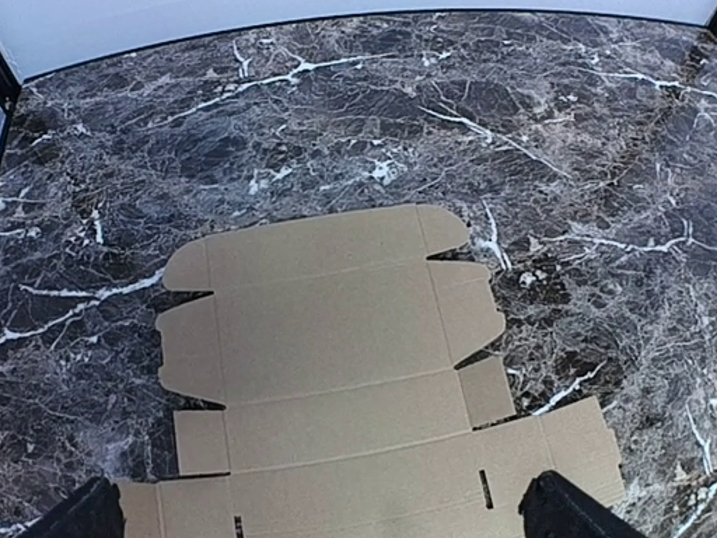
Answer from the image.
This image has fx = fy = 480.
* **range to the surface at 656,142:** 486 mm.
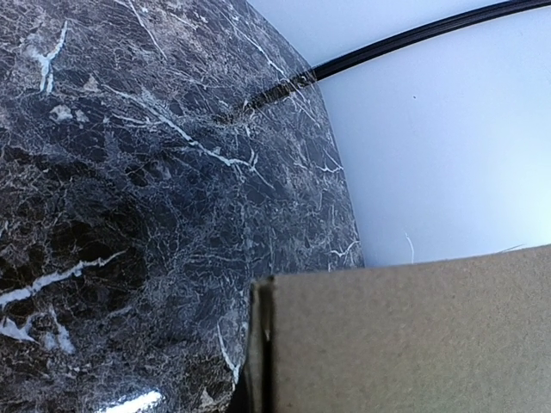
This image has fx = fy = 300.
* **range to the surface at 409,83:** 672 mm.
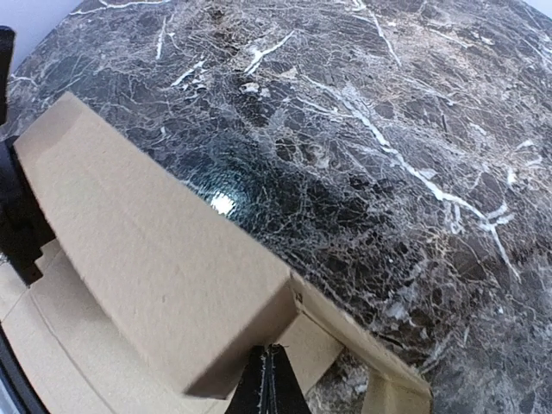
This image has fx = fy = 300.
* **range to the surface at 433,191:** 181 mm.
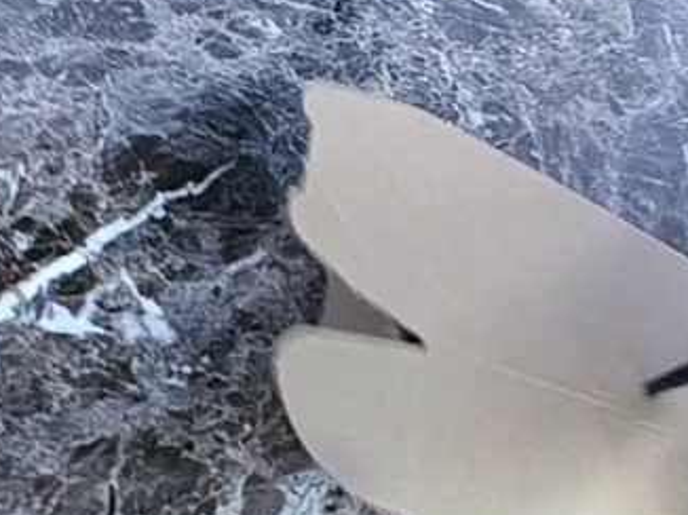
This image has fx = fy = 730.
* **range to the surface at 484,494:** 197 mm.
